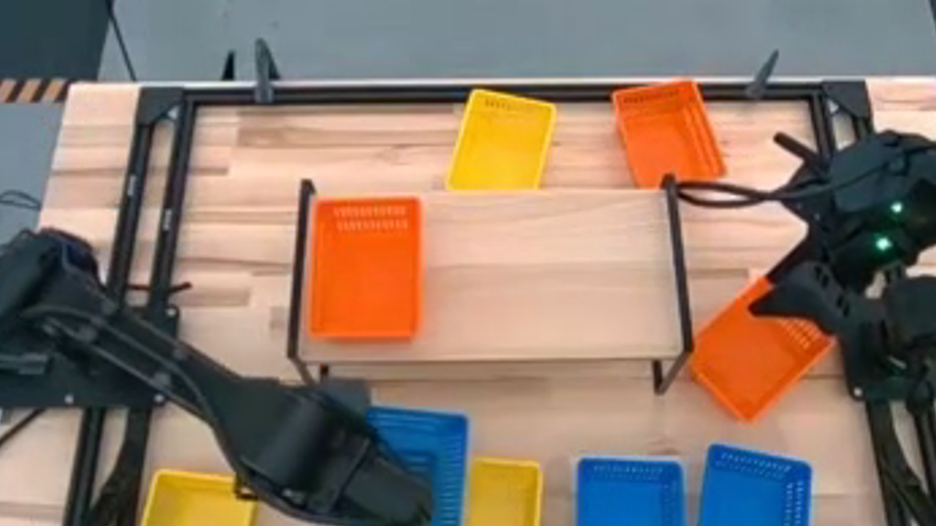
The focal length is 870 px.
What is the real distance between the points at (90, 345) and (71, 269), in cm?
5.9
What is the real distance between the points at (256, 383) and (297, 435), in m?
0.047
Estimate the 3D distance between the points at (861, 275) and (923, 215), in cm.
9.5
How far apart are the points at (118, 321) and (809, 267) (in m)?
0.525
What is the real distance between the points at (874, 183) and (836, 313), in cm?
11.3
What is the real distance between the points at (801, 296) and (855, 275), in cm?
7.6
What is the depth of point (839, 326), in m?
0.678
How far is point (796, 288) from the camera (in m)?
0.680
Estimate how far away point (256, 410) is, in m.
0.607
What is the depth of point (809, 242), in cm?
79.7
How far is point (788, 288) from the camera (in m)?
0.684
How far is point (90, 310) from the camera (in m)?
0.614
